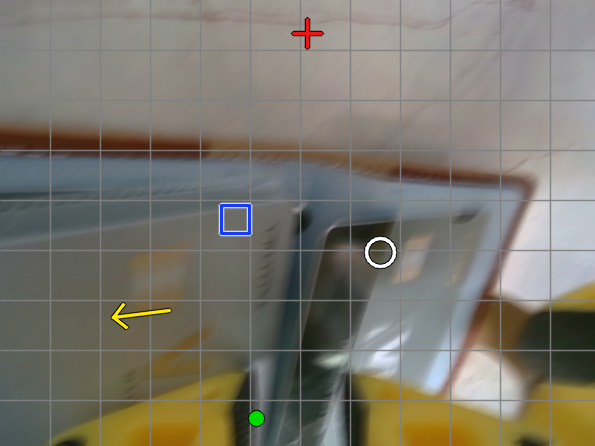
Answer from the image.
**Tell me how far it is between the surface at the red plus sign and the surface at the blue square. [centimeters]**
Approximately 3.7cm

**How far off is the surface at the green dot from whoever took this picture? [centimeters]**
Approximately 9.5cm

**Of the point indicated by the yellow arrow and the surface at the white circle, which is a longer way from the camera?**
The surface at the white circle

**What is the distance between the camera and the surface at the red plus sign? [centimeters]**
Approximately 8.0cm

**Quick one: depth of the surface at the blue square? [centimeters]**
Approximately 7.1cm

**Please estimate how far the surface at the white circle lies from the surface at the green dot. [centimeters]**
Approximately 4.6cm

